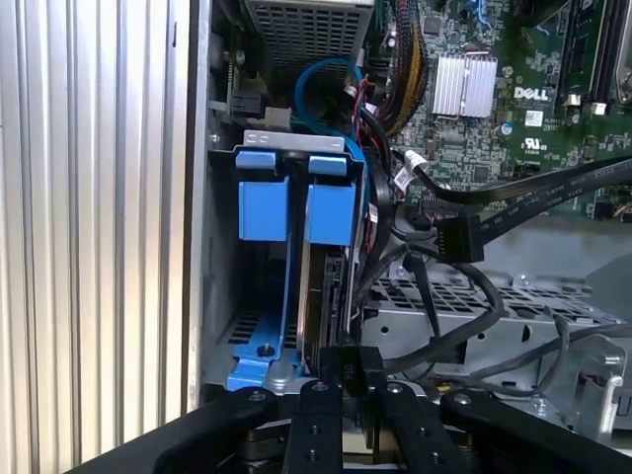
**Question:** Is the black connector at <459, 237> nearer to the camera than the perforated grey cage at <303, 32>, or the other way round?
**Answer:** The black connector, it seems.

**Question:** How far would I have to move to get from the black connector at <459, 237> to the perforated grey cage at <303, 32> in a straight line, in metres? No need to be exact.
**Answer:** It comes to 0.13 metres.

